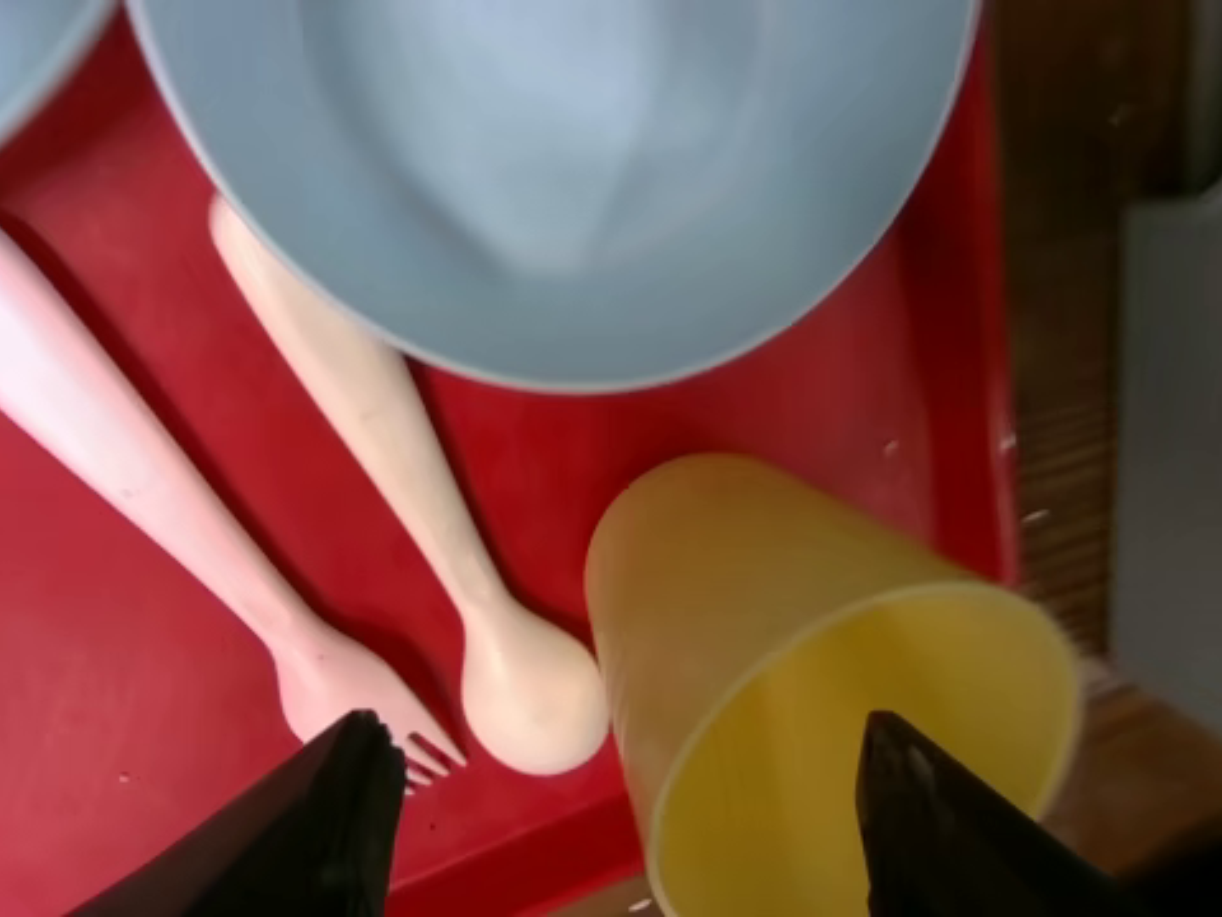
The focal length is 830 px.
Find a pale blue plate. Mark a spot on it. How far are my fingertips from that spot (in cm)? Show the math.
Where the fingertips would meet: pixel (621, 754), depth ≈ 9.5 cm
Pale blue plate: pixel (581, 182), depth ≈ 16.5 cm
Ahead = object depth - fingertip depth = 16.5 - 9.5 = 7.0 cm
Right of the fingertips ≈ -0.9 cm
Down from the fingertips ≈ -9.0 cm
Distance = √(ahead² + right² + down²) = √(7.0² + (-0.9)² + (-9.0)²) = 11.4 cm
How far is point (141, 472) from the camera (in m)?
0.16
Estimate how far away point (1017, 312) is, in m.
0.21
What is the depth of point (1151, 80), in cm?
19.7
